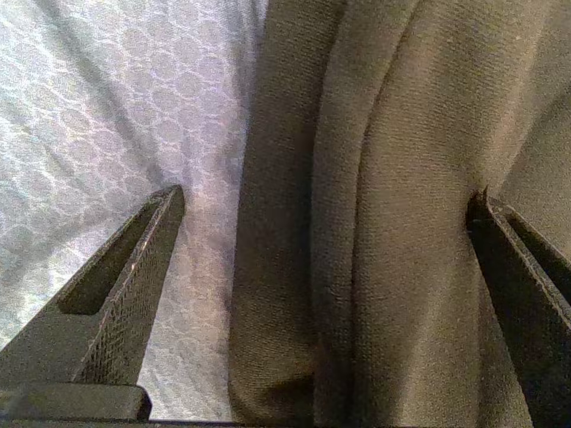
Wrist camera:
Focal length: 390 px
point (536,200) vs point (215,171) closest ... point (536,200)
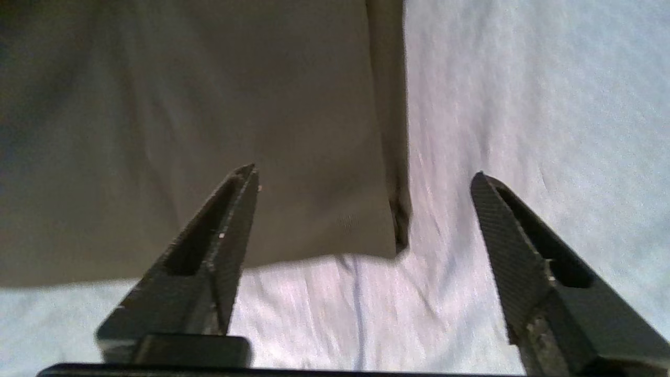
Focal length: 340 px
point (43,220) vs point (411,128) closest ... point (411,128)
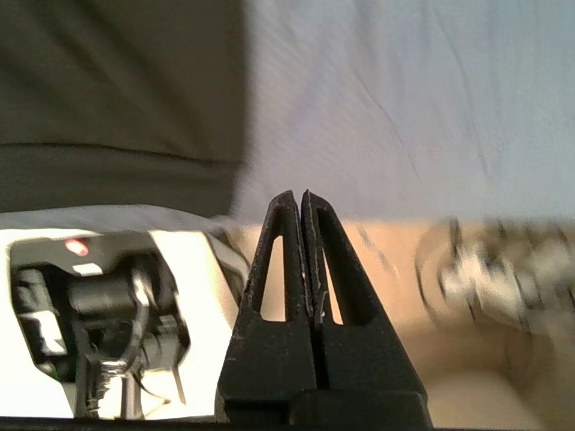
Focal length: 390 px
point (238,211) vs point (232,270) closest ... point (238,211)
